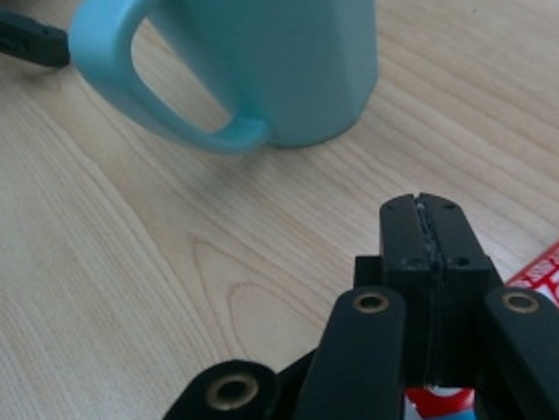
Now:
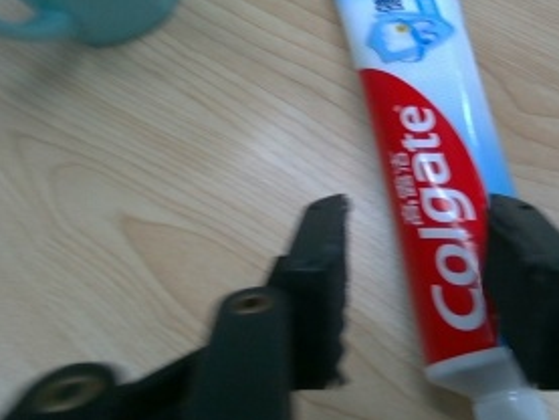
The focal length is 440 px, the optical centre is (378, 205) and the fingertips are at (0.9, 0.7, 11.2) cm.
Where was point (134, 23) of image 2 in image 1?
[325, 128]
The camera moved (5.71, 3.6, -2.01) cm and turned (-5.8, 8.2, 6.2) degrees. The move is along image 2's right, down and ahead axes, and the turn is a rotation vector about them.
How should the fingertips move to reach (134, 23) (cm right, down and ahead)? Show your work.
Same point in image 1: (325, 128)
Lens distortion: small
Without the rotation = (325, 128) rotated by (5.8, -8.2, -6.2) degrees = (247, 88)
Disparity in x = 247 - 134 = 113 px
Pixels from centre = 247 - 378 = -131 px
Depth = (focal length · move right - pixels from centre · move ahead) / disparity = (440 · 5.71 - (-131) · (-2.01)) / 113 = (2512.4 - 263.31) / 113 = 2249.09 / 113 = 19.9 cm
Right of the camera ≈ -11.2 cm
Down from the camera ≈ -8.3 cm
From the fingertips = (right, down, depth) - fingertips = (-11.2, -8.3, 19.9) - (0.9, 0.7, 11.2) = (-12.1, -9.0, 8.7) cm
Between the fingers? no
